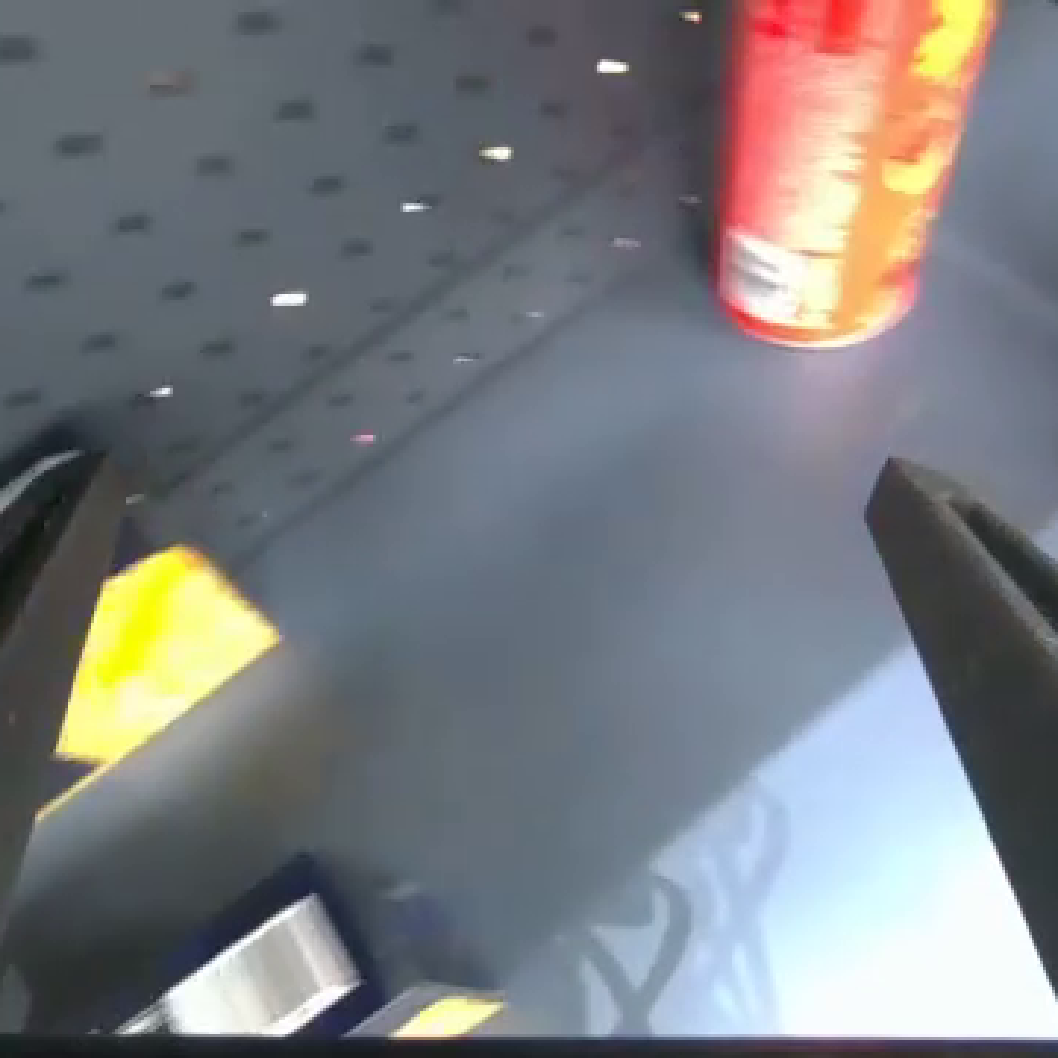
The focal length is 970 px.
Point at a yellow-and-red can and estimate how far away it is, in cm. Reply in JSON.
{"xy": [853, 74], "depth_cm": 24.1}
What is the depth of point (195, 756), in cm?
31.7
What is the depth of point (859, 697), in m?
0.280
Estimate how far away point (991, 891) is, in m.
0.250
